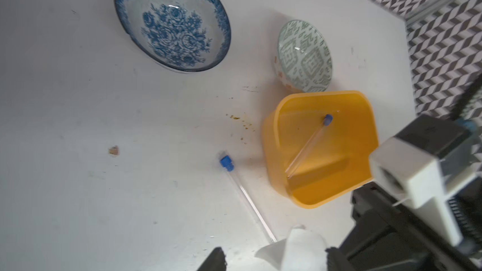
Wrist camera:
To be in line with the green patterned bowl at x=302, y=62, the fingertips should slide 7.5 cm to the right.
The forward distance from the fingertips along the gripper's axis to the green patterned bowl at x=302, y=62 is 33.6 cm.
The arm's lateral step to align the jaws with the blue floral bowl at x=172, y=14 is 12.4 cm to the left.
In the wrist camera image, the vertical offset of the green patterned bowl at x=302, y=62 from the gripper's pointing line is 5.2 cm up.
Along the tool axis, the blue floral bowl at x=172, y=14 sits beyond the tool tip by 23.8 cm.
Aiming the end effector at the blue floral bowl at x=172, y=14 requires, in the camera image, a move up.
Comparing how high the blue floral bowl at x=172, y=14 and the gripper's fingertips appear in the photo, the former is higher.
